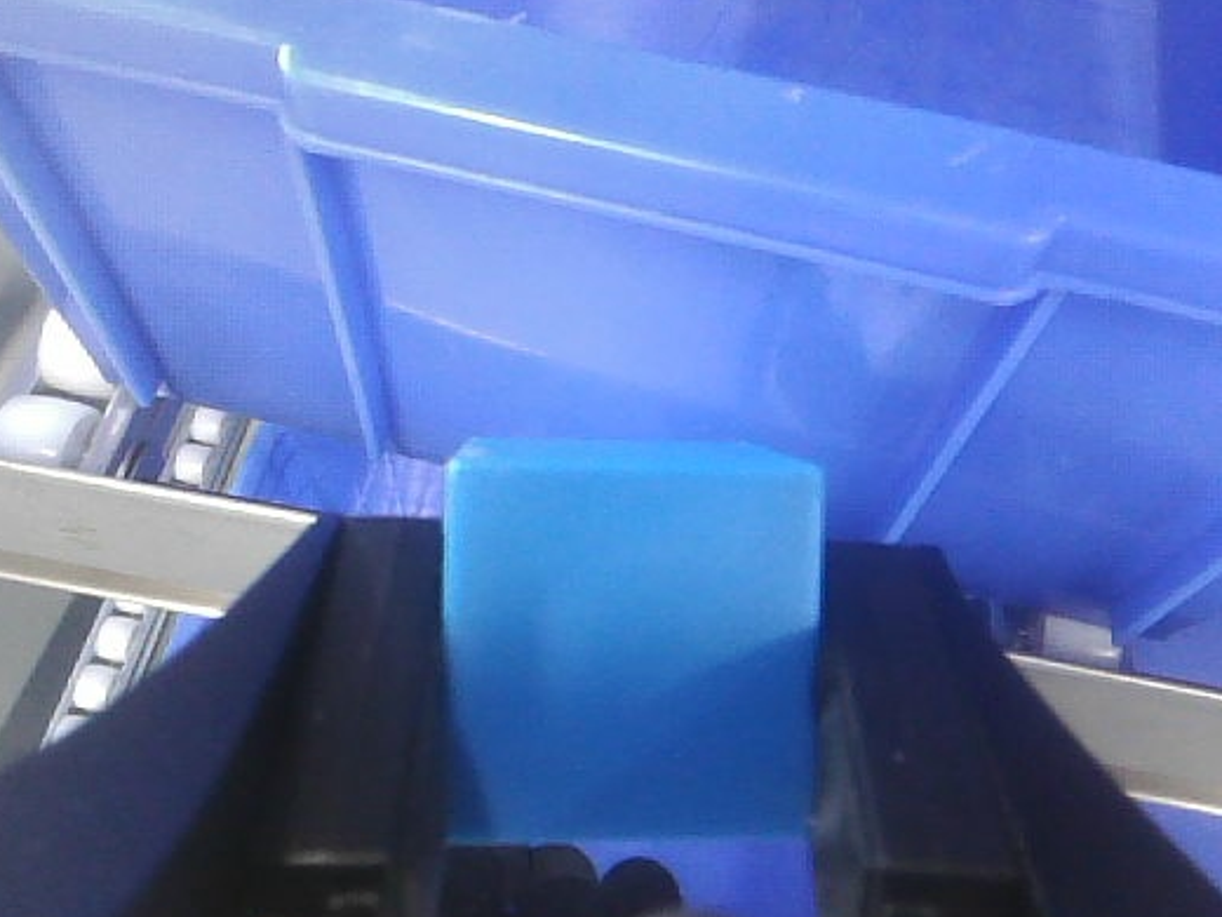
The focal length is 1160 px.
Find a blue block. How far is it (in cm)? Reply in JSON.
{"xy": [635, 581], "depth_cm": 10.1}
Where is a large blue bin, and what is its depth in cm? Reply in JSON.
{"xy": [938, 177], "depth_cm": 17.5}
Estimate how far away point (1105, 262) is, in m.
0.18
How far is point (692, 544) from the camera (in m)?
0.10
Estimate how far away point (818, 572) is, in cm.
10.3
